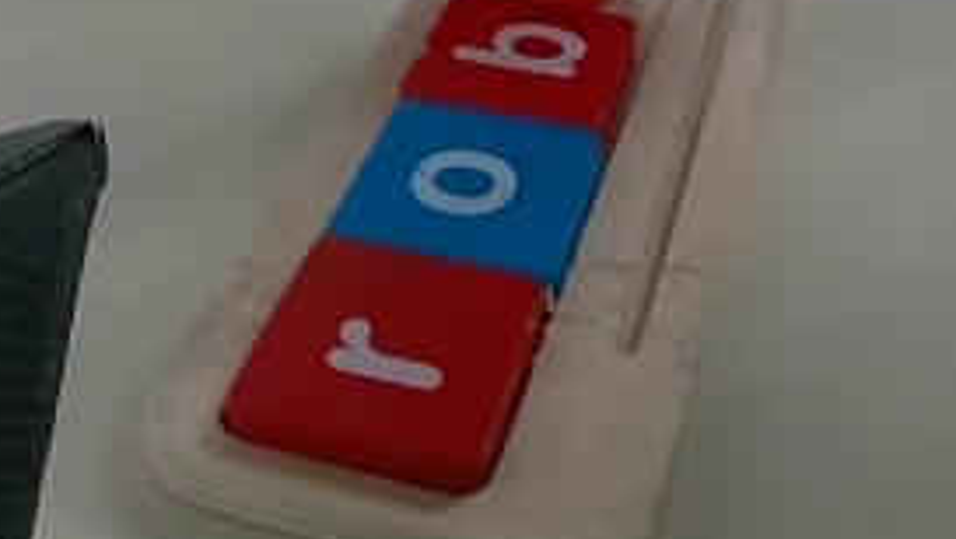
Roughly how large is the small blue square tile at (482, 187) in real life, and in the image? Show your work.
Real size ≈ 2.9 cm
Edge pixels: (367, 161), (585, 211)
Size in the image = √((585 - 367)² + (211 - 161)²) = 224 px
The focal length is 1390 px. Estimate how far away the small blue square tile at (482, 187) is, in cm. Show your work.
Distance = focal length × real size / size in the image = 1390 × 2.9 / 224 = 18.0 cm
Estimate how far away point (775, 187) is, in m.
0.195
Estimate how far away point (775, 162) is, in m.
0.199
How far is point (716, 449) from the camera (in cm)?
15.8
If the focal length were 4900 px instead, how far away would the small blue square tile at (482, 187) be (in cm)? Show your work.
Distance = focal length × real size / size in the image = 4900 × 2.9 / 224 = 63.4 cm
